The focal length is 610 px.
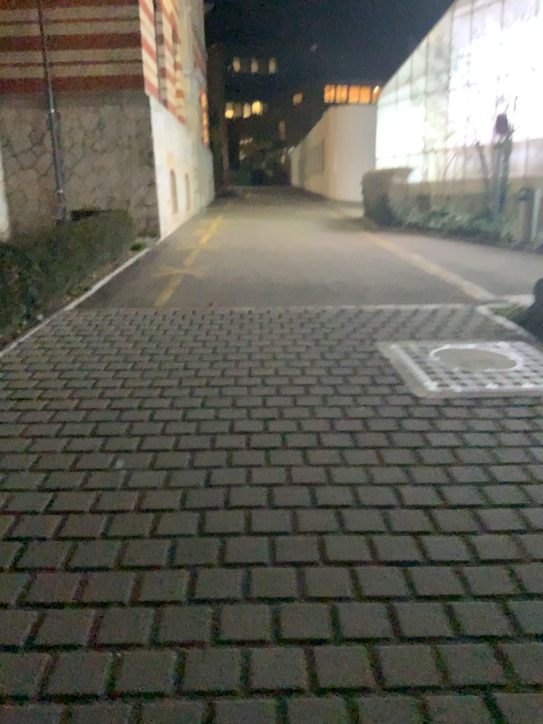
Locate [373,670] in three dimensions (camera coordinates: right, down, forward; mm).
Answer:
(310, 953, 1829)

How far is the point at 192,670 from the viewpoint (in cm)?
182

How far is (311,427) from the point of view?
356cm

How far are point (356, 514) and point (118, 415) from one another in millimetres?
1691

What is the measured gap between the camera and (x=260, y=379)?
4348mm

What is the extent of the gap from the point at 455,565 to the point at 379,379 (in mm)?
2128

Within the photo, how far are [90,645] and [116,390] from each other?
2.33 metres

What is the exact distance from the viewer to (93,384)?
4.21 meters

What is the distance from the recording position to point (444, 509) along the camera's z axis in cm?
270

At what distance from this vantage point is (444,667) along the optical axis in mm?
1843

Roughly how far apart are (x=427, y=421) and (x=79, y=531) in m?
2.09

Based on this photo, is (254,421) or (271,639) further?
(254,421)

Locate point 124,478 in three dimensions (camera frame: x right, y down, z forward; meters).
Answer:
(-0.71, 0.60, 2.95)

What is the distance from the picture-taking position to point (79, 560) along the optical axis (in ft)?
7.66

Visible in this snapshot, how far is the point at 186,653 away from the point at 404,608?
0.75m

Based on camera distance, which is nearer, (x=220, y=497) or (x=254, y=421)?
(x=220, y=497)

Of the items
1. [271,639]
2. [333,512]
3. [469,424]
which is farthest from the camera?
[469,424]

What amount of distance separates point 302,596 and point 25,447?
6.13 ft

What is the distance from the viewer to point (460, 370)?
4520 millimetres

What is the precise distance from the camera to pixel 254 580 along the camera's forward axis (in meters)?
2.23

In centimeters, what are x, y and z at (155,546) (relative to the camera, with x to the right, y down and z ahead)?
(-46, 77, 242)

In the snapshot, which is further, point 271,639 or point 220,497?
point 220,497

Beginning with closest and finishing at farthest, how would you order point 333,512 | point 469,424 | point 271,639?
point 271,639, point 333,512, point 469,424
